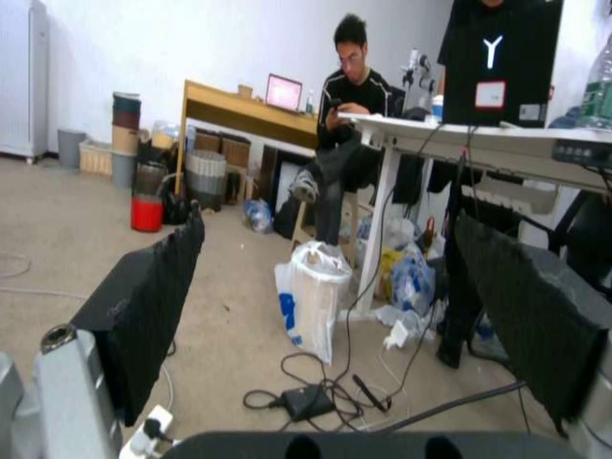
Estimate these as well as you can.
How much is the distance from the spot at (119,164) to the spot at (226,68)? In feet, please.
4.5
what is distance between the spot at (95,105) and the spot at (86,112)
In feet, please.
0.3
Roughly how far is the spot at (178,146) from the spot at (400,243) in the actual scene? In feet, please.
6.3
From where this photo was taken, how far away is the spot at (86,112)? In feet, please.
10.0
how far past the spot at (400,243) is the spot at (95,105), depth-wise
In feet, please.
2.2
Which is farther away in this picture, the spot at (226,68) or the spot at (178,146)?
spot at (226,68)
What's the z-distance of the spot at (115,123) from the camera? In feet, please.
8.7
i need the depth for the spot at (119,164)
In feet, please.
8.7
